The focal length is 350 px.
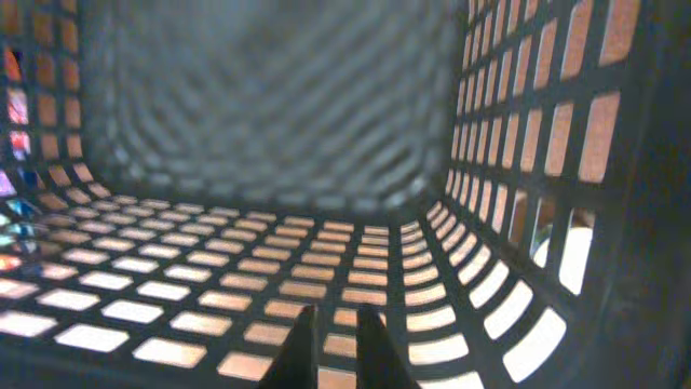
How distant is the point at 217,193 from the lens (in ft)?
1.178

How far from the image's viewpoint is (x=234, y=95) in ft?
1.131

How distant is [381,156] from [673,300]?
257 millimetres

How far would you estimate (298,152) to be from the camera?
34.1cm

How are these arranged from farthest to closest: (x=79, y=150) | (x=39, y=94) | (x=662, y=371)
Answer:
1. (x=79, y=150)
2. (x=39, y=94)
3. (x=662, y=371)

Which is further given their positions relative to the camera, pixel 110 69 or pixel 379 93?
pixel 110 69

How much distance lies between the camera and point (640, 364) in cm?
8.4

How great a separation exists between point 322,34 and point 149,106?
19.3 centimetres

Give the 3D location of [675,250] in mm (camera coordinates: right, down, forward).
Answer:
(75, 13, 78)

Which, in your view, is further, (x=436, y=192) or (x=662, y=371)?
(x=436, y=192)

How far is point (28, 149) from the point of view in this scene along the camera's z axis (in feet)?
0.957

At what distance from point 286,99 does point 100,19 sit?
0.671 feet

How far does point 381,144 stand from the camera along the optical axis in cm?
32.5

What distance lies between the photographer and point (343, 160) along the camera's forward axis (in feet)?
1.093

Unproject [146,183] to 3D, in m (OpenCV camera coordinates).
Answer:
(-0.207, -0.011, 0.368)

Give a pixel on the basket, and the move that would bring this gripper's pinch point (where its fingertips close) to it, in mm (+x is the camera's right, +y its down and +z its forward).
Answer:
(270,129), offset (-70, -98, 248)

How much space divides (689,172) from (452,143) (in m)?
0.228

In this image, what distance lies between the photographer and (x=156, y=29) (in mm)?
345
